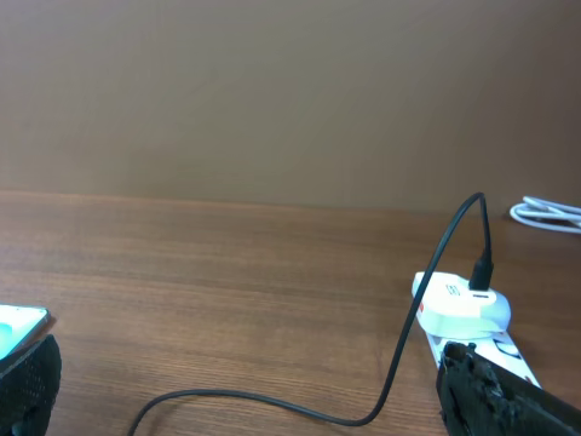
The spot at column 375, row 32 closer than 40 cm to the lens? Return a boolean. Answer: False
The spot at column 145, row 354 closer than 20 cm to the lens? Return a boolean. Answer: False
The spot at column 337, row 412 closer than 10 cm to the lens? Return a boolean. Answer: False
